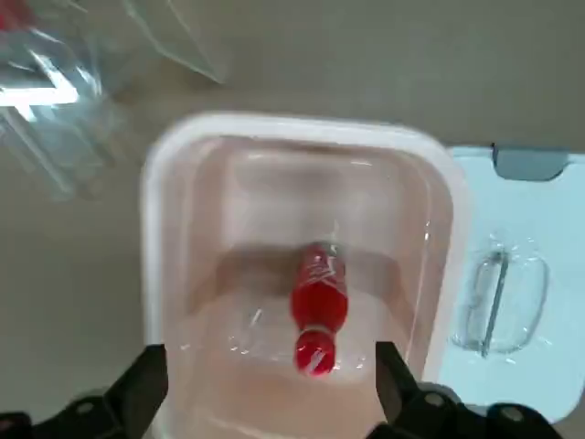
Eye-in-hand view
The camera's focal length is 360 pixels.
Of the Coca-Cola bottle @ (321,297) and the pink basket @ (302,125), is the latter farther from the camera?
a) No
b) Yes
a
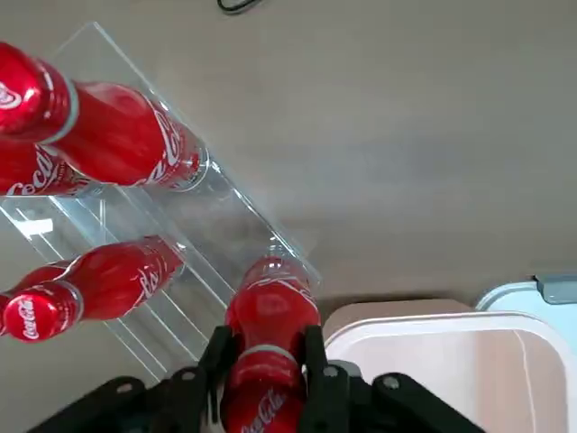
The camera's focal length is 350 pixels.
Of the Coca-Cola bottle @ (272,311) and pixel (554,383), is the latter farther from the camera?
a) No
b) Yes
b
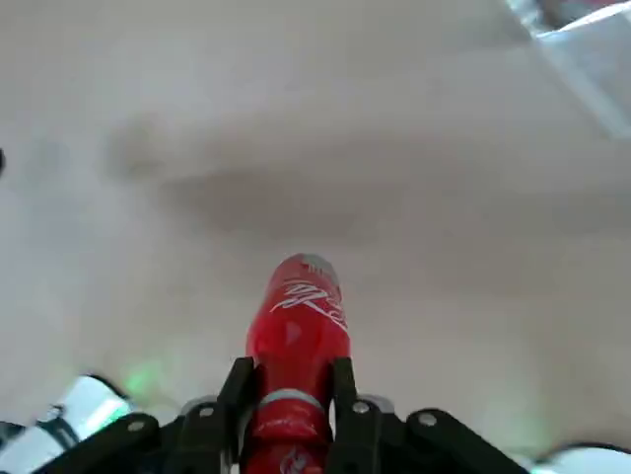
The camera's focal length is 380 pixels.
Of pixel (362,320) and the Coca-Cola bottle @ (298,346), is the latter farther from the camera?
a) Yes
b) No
b
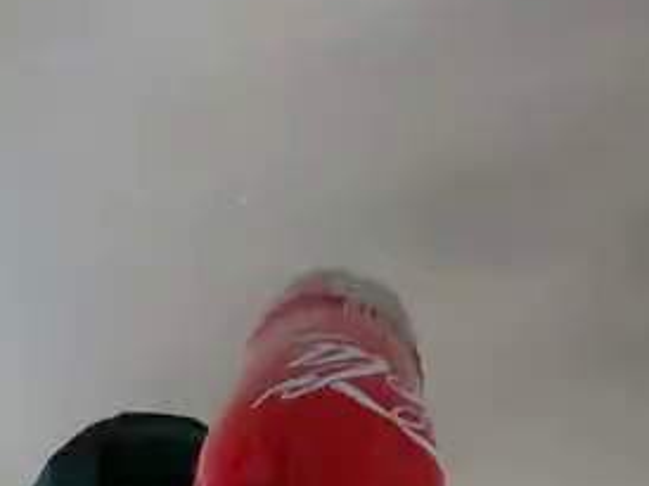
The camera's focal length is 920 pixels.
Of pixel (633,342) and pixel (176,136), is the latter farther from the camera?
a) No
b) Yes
b
